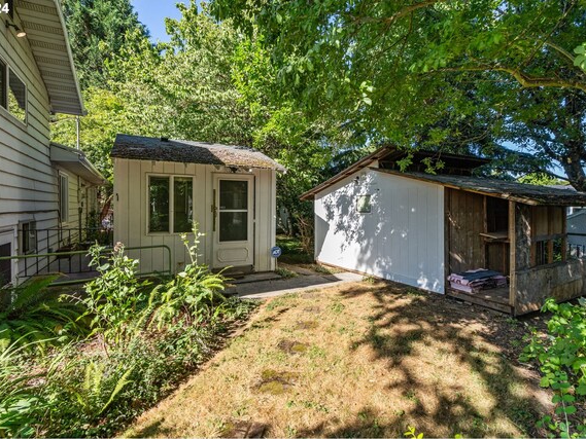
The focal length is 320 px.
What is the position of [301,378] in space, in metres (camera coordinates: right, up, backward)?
(0.09, -1.82, -3.62)

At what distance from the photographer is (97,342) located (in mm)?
3970

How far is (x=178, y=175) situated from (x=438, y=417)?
6199 millimetres

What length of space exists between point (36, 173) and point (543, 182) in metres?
25.0

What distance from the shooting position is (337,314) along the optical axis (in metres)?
5.51

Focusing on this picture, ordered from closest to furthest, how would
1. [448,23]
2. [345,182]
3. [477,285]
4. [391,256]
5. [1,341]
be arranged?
1. [1,341]
2. [448,23]
3. [477,285]
4. [391,256]
5. [345,182]

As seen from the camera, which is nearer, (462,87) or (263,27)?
(263,27)

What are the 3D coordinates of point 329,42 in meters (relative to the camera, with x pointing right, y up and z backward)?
(0.43, 2.13, -3.84)

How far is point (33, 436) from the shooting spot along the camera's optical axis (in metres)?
2.44

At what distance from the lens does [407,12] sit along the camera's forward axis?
4.28 meters

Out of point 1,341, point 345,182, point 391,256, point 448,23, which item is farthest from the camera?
point 345,182

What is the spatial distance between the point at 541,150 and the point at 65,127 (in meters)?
22.3

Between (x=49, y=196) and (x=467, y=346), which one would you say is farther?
(x=49, y=196)

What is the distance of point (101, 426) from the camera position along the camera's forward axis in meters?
2.71

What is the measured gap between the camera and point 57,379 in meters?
2.85

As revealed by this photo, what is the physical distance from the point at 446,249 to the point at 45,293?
7262 millimetres

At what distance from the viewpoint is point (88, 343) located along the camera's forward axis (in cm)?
396

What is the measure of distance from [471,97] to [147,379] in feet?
36.3

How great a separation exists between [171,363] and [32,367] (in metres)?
1.27

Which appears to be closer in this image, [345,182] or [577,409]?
[577,409]

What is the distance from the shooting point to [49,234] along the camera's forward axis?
769 centimetres

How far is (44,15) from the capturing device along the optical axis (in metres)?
5.91

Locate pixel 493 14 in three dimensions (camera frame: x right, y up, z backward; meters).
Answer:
(3.57, 3.64, -5.69)
